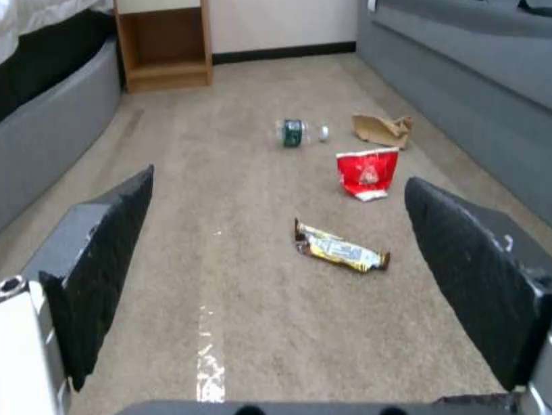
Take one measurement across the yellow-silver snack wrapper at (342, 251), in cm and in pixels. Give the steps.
Real size ≈ 19.1 cm
Edges: (294, 233), (386, 267)
Size in pixels = √((386 - 294)² + (267 - 233)²) = 98 px
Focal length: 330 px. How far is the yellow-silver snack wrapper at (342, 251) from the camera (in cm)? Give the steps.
Depth = focal length × real size / size in pixels = 330 × 19.1 / 98 = 64.3 cm
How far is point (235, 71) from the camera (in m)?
1.747
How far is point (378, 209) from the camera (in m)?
0.799
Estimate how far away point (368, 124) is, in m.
1.061
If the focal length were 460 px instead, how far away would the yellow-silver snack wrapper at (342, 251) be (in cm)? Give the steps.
Depth = focal length × real size / size in pixels = 460 × 19.1 / 98 = 89.7 cm
